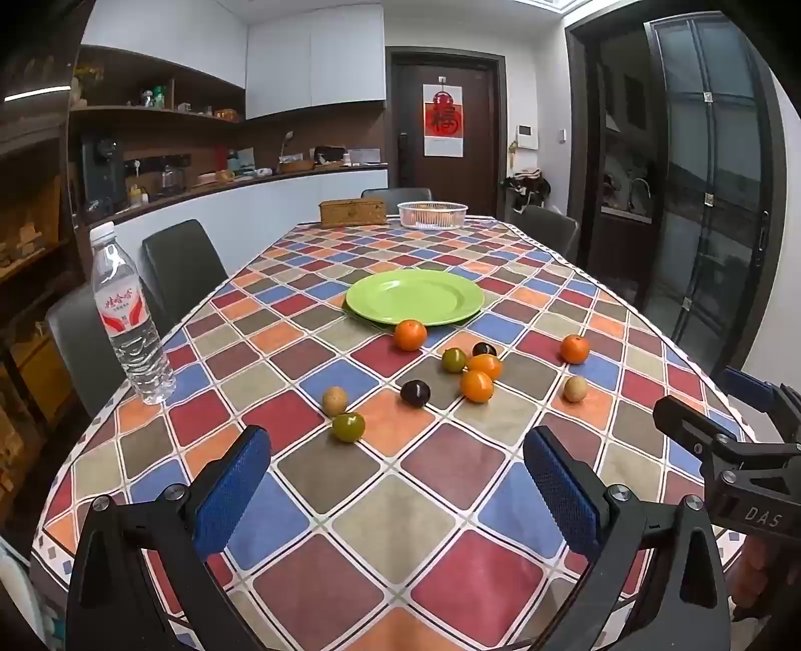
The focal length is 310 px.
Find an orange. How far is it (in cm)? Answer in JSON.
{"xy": [476, 385], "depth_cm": 29.4}
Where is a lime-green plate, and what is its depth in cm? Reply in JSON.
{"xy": [390, 297], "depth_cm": 52.2}
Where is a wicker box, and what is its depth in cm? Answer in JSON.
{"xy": [368, 211], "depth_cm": 110.8}
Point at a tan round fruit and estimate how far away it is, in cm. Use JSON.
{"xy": [576, 387], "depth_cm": 28.8}
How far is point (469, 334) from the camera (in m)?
0.420
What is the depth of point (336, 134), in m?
1.980
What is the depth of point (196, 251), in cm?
104.1
